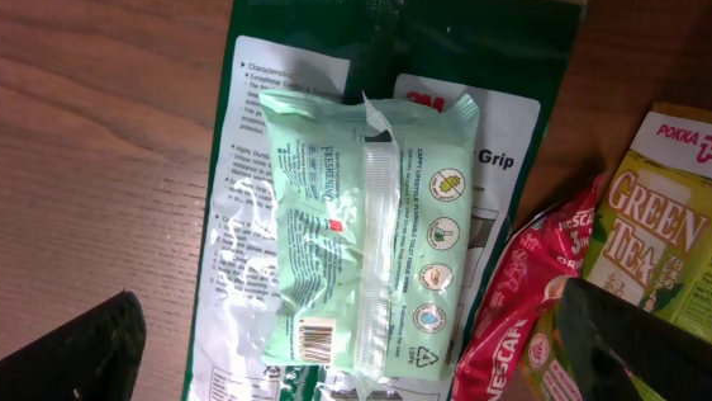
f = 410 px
- gripper tip distance to the packet @ (x=544, y=253): 4.5 inches
- hand-cam up/down offset from the gripper's centerline to the larger dark green pack @ (x=412, y=27): Up: 2.2 inches
- the larger dark green pack @ (x=412, y=27) left-right offset relative to the gripper: Right: 1.1 inches
- the small light green pack @ (x=373, y=159) distance (gripper tips): 2.6 inches
- the larger dark green pack @ (x=412, y=27) axial distance ahead of gripper: 4.0 inches
